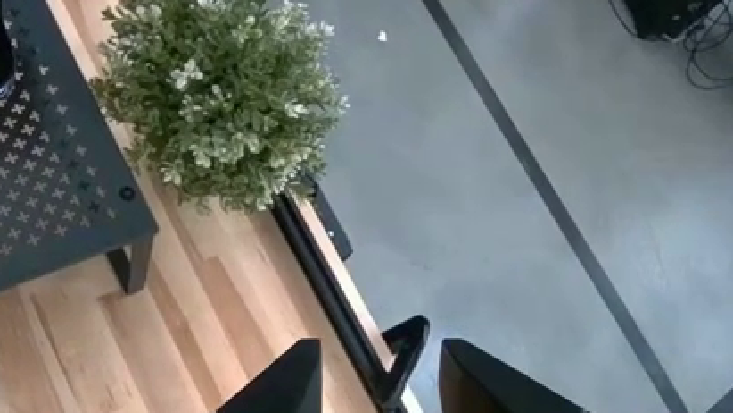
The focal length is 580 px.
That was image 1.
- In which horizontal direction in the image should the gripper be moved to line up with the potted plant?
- Left
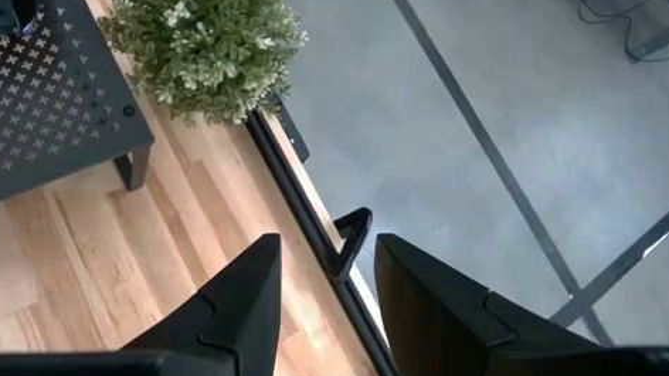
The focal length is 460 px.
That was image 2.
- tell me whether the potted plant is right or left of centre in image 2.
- Left
